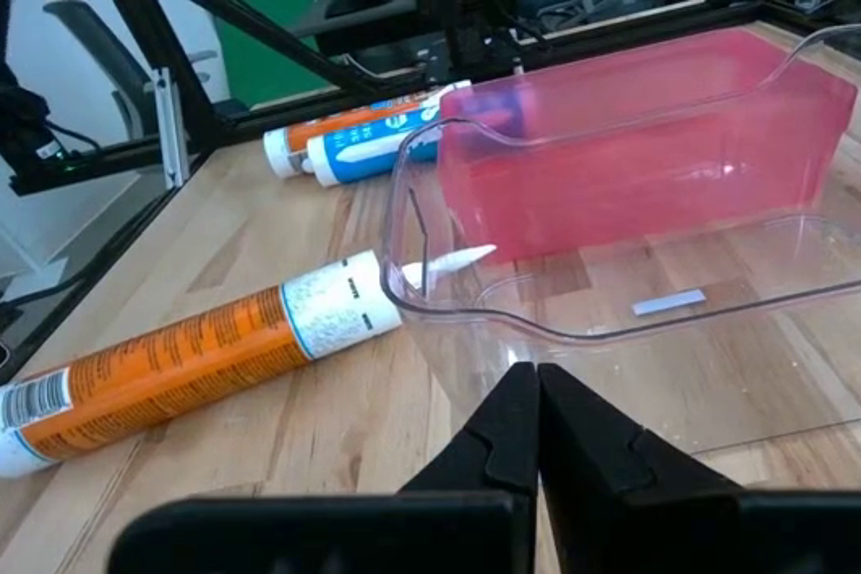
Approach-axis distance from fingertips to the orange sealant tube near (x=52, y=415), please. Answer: Approximately 12.2 centimeters.
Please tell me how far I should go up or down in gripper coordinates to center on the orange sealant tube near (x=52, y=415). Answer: 9.0 centimeters down.
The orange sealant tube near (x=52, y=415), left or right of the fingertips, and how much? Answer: 22.6 centimeters to the left.
